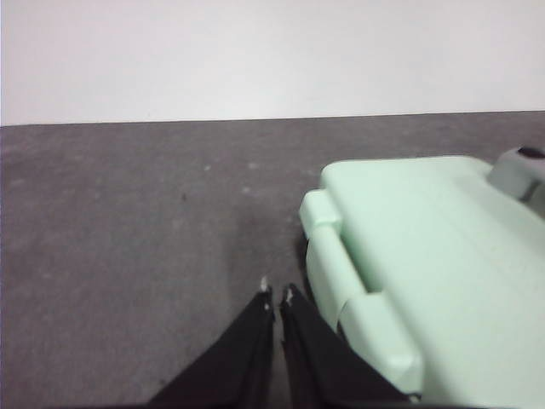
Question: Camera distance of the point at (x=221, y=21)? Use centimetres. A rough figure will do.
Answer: ~62cm

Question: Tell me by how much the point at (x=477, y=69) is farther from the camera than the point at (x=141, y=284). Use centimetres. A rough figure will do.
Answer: ~41cm

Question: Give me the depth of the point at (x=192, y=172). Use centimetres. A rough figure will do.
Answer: ~52cm

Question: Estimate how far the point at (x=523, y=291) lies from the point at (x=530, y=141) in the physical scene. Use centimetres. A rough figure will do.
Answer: ~55cm

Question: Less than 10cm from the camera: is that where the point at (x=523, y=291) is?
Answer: No

